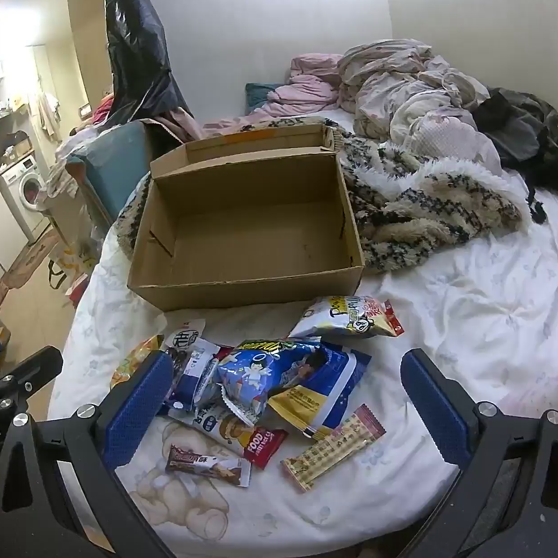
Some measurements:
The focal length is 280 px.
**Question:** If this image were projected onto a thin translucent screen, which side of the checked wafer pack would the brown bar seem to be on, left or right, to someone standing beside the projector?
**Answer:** Left

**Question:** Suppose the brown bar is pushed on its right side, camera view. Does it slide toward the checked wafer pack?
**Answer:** No

